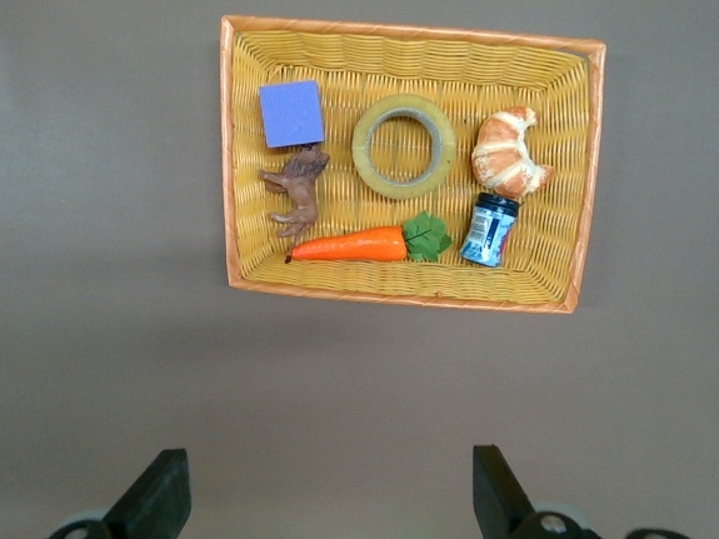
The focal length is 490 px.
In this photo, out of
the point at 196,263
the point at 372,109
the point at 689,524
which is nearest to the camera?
the point at 372,109

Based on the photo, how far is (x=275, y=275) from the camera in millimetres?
554

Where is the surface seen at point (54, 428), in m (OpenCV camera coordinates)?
(-0.406, 0.211, 0.638)

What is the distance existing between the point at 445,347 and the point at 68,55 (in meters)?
0.564

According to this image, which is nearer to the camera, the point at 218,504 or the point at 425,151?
the point at 425,151

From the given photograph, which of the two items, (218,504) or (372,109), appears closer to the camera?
(372,109)

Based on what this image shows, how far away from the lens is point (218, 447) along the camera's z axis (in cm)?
63.6

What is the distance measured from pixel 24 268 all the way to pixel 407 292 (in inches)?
18.77

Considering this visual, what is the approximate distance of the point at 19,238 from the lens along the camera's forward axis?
1.962 feet

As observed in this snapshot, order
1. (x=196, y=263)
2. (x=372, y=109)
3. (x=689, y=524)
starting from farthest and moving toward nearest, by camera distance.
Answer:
1. (x=689, y=524)
2. (x=196, y=263)
3. (x=372, y=109)

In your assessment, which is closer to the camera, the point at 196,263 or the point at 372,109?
the point at 372,109

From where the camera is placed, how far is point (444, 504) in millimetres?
642

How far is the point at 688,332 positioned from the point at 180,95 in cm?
68.2

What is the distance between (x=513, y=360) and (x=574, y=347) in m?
0.079

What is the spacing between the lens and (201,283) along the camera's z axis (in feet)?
1.974

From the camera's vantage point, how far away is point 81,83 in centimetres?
56.6

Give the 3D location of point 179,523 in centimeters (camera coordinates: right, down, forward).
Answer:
(-5.3, 7.5, 14.2)

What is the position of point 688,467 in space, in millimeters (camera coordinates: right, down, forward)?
(437, 263, 627)

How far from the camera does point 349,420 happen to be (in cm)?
62.5

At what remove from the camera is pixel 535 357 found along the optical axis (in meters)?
0.607

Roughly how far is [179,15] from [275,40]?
135 mm

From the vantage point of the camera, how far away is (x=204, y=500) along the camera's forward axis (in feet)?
2.132

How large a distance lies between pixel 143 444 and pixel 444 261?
18.20 inches
